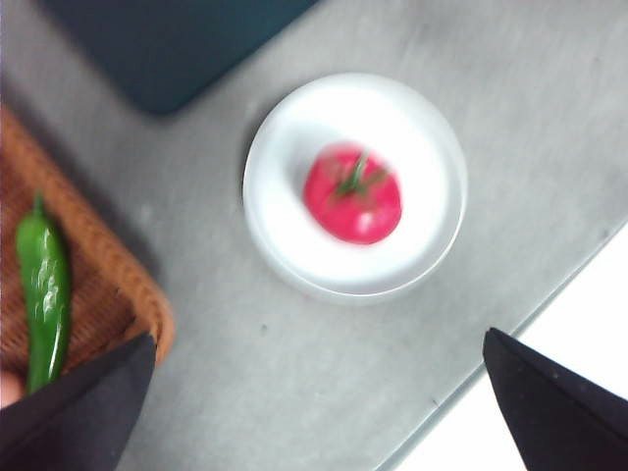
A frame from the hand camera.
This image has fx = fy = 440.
**Question:** To bring the green pepper to the tomato located at x=351, y=196, should the robot move it toward the left or the right side of the image?
[1] left
[2] right
**Answer:** 2

**Question:** relative to the green pepper, is the plate located at x=374, y=112 left or right in the picture?
[1] right
[2] left
**Answer:** 1

**Question:** Is the width of the plate located at x=374, y=112 under 300mm?
[1] Yes
[2] No
**Answer:** 1

**Question:** The direction from the plate located at x=374, y=112 to the tomato located at x=351, y=196 in the image: down or up?
[1] up
[2] down
**Answer:** 2

**Question:** Tell me whether the green pepper needs to go down or up in the image to reach the plate located at x=374, y=112.
[1] down
[2] up
**Answer:** 2

